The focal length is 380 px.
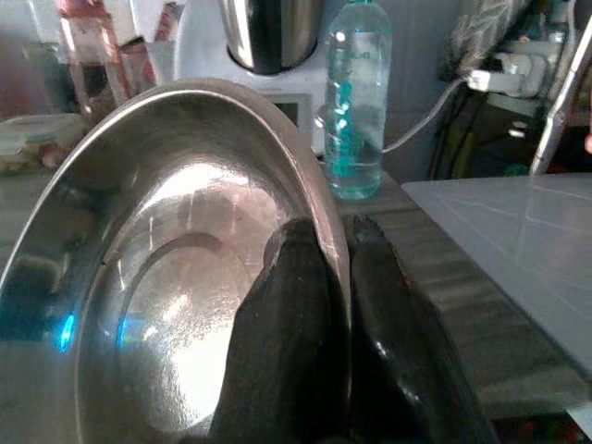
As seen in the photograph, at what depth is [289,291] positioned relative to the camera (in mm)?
63

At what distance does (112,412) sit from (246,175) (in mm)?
113

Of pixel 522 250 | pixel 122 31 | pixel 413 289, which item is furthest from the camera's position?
pixel 122 31

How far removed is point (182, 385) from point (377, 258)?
0.101 metres

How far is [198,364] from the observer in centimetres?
13.3

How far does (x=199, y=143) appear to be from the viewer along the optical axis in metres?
0.144

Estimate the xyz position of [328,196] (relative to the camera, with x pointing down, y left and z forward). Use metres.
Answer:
(-0.005, -0.007, 0.082)

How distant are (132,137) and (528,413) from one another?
22.2cm

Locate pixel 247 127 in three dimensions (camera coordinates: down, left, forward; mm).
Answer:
(-27, 14, 113)

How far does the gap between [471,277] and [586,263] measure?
0.096m

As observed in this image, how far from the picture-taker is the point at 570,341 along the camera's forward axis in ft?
0.693

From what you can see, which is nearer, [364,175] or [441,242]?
[441,242]

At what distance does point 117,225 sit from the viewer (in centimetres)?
17.3

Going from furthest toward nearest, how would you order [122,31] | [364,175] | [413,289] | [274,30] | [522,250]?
[122,31] → [274,30] → [364,175] → [522,250] → [413,289]

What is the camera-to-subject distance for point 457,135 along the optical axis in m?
0.697

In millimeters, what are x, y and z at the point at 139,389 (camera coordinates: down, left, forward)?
(70, 63, 151)

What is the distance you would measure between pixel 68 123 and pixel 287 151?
594mm

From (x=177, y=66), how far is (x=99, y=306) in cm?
46.2

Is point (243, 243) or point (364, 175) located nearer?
point (243, 243)

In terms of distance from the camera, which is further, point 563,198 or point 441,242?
point 563,198

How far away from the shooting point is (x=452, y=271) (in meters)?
0.274

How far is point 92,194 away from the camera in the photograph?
164mm

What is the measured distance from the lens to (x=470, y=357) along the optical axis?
199mm
